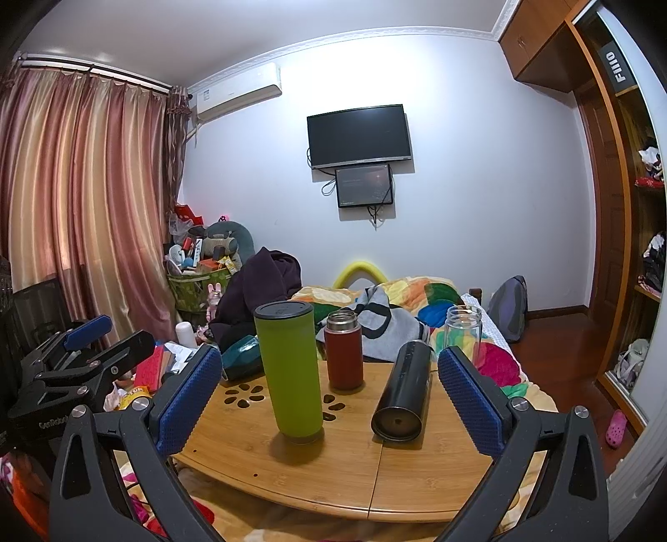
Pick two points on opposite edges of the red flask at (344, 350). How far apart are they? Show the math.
Real span ≈ 5.9 cm
Edge pixels: (325, 353), (362, 348)
Span in the image = √((362 − 325)² + (353 − 348)²) = 37 px
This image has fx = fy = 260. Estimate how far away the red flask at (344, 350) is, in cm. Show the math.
Depth = focal length × real span / span in the image = 260 × 5.9 / 37 = 41.5 cm
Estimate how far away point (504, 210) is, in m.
1.584
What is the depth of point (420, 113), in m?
1.570
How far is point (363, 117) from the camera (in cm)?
162.9
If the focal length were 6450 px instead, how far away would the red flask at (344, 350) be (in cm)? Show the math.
Depth = focal length × real span / span in the image = 6450 × 5.9 / 37 = 1028.5 cm
